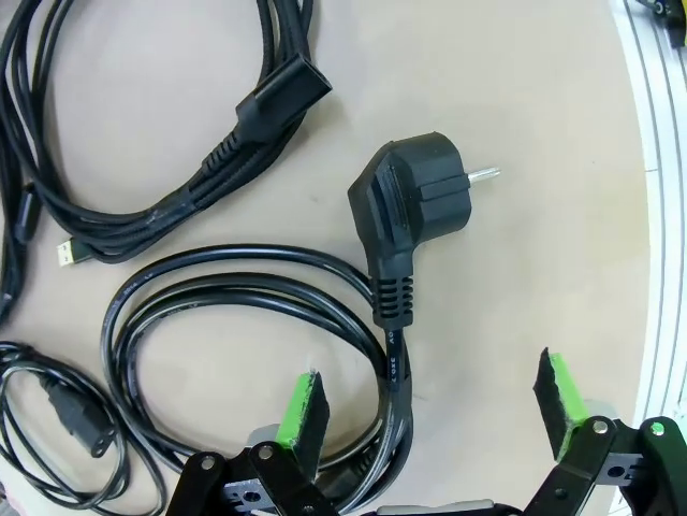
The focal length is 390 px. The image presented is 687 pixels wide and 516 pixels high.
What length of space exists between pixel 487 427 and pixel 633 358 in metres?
0.093

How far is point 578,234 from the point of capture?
156 millimetres

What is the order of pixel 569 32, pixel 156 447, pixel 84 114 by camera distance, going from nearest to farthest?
pixel 569 32, pixel 84 114, pixel 156 447

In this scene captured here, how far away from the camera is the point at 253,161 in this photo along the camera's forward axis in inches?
5.59

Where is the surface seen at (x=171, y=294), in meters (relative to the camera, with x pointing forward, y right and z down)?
(0.169, -0.081, 0.014)

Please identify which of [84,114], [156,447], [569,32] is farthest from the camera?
[156,447]

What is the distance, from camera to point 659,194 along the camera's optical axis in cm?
27.3

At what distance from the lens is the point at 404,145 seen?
0.125 m

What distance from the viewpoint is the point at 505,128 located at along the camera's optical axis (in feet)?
0.481

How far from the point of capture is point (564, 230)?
156 millimetres

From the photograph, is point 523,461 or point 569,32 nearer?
point 569,32

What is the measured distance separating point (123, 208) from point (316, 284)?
100 mm

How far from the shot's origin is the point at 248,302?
16.4 cm

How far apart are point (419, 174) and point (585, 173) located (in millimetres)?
89

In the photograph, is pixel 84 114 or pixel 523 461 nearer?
pixel 84 114

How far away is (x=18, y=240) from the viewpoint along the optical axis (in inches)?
6.37

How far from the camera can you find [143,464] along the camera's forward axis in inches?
8.33

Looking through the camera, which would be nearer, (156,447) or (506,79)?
(506,79)

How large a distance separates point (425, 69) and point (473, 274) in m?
0.089

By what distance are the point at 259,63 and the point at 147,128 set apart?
0.059 m

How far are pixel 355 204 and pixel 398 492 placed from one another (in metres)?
0.171

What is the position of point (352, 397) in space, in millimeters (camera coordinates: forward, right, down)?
(184, 3, 65)

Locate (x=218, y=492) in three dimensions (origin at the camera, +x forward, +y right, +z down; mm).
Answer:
(85, -33, 59)
